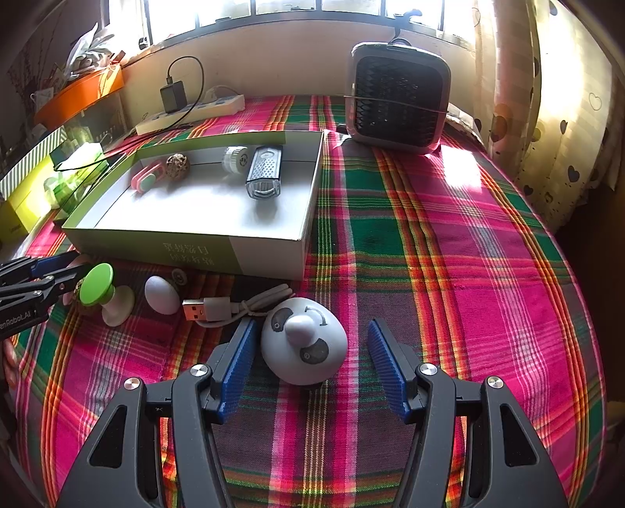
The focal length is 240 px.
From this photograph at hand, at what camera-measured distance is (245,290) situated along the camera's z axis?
0.140m

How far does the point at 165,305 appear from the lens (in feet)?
0.384

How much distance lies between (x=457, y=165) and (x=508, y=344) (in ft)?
0.757

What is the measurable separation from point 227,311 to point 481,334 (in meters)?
0.151

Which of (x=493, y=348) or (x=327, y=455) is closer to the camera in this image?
(x=327, y=455)

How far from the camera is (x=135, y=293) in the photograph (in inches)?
5.41

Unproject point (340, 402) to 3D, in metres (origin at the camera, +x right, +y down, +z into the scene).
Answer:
(0.014, 0.067, 0.100)

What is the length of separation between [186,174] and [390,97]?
0.234 meters

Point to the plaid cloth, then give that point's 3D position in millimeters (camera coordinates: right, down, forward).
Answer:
[449, 254], at (102, -6, 155)

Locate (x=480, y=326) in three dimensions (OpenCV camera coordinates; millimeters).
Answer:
(106, 41, 119)

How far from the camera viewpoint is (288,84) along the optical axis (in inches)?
16.87

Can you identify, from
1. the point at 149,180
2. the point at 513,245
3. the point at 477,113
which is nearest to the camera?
the point at 513,245

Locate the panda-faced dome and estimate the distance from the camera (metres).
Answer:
[303, 346], 0.096 metres

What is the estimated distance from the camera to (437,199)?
198 mm

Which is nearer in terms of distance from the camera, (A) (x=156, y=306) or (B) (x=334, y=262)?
(A) (x=156, y=306)

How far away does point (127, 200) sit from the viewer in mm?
207

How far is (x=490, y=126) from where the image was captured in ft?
0.995

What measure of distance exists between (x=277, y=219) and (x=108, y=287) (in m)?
0.129

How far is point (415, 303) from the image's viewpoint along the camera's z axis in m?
0.132
